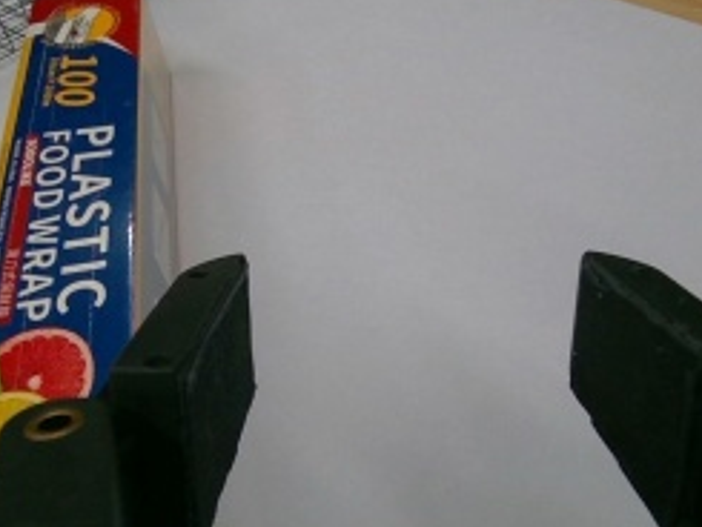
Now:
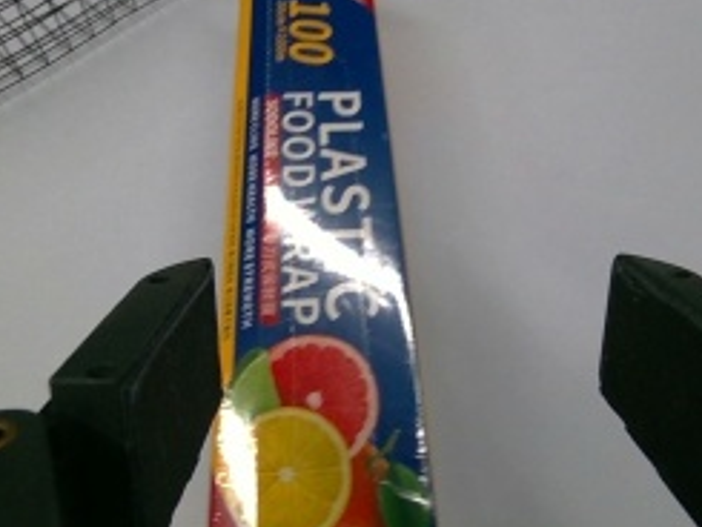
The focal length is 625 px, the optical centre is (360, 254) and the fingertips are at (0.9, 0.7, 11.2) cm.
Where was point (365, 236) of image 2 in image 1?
[101, 242]
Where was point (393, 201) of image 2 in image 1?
[132, 211]
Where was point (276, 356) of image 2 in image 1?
[4, 350]
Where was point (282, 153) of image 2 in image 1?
[35, 181]
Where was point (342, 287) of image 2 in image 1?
[74, 286]
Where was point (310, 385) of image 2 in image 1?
[32, 370]
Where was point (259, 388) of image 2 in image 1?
out of view
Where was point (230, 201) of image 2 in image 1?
out of view
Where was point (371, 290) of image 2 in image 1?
[101, 286]
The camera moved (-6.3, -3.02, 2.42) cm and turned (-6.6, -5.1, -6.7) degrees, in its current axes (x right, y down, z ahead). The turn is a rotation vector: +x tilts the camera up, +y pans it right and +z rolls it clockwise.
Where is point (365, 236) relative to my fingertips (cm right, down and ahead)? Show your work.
In image 1: (101, 242)
Lens distortion: small
With the camera's turn undone = (101, 242) rotated by (6.6, 5.1, 6.7) degrees = (169, 145)
Shift in x = 169 − 365 = -196 px
Pixels from centre = 169 − 360 = -191 px
Depth = (focal length × move right − pixels from centre × move ahead) / shift = (625 × (-6.3) − (-191) × 2.42) / (-196) = (-3937.5 − (-462.22)) / (-196) = -3475.28 / (-196) = 17.7 cm
Right of the camera = (x − centre x) × depth / focal length = (365 − 360) × 17.7 / 625 = 0.1 cm
Down from the camera = (y − centre y) × depth / focal length = (236 − 254) × 17.7 / 625 = -0.5 cm
From the fingertips = (right, down, depth) − fingertips = (0.1, -0.5, 17.7) − (0.9, 0.7, 11.2) = (-0.8, -1.2, 6.5) cm
Between the fingers? no
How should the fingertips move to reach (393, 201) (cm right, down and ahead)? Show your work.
In image 1: (132, 211)
Lens distortion: small
With the camera's turn undone = (132, 211) rotated by (6.6, 5.1, 6.7) degrees = (201, 117)
Shift in x = 201 − 393 = -192 px
Pixels from centre = 201 − 360 = -159 px
Depth = (focal length × move right − pixels from centre × move ahead) / shift = (625 × (-6.3) − (-159) × 2.42) / (-192) = (-3937.5 − (-384.78)) / (-192) = -3552.72 / (-192) = 18.5 cm
Right of the camera = (x − centre x) × depth / focal length = (393 − 360) × 18.5 / 625 = 1.0 cm
Down from the camera = (y − centre y) × depth / focal length = (201 − 254) × 18.5 / 625 = -1.6 cm
From the fingertips = (right, down, depth) − fingertips = (1.0, -1.6, 18.5) − (0.9, 0.7, 11.2) = (0.1, -2.3, 7.3) cm
Between the fingers? no
